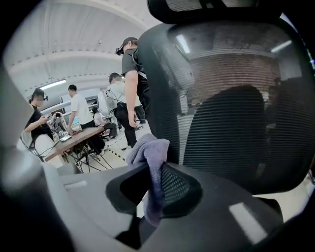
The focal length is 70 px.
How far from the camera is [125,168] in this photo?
0.244 ft

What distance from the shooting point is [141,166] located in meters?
0.084

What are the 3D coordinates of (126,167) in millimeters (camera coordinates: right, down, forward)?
(-36, 52, 76)

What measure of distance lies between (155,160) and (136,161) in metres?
0.029

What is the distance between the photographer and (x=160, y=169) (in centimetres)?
9.2

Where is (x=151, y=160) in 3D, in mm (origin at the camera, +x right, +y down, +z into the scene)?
(-7, 50, 93)

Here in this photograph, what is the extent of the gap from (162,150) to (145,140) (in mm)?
28

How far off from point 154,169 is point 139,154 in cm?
3.0

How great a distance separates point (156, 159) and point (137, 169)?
1.13 inches

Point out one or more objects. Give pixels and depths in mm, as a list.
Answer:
- cloth [150,153]: 96 mm

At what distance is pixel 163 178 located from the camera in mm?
90

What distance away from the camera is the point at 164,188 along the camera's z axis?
3.26 inches

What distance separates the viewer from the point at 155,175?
8.9 cm

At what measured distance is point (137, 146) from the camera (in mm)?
101

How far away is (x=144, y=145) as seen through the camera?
0.099 metres
